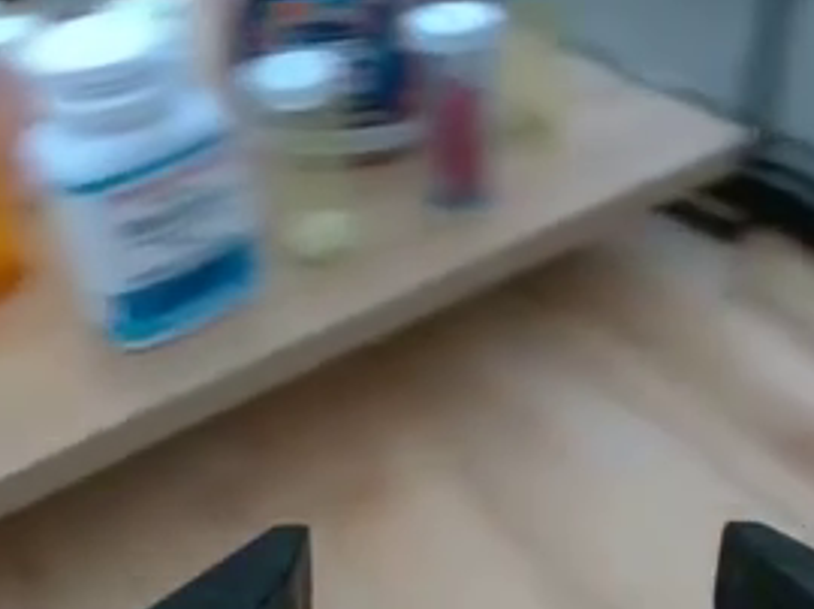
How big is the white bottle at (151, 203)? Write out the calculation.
Actual size ≈ 8.6 cm
Opposite edges: (79, 20), (199, 323)
Size in pixels = √((199 − 79)² + (323 − 20)²) = 326 px
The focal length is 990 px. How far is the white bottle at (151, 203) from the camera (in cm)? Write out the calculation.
Distance = focal length × actual size / size in pixels = 990 × 8.6 / 326 = 26.1 cm
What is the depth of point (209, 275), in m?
0.281
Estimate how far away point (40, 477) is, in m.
0.262
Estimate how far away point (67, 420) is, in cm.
27.1
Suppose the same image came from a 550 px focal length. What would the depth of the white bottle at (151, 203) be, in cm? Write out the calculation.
Distance = focal length × actual size / size in pixels = 550 × 8.6 / 326 = 14.5 cm
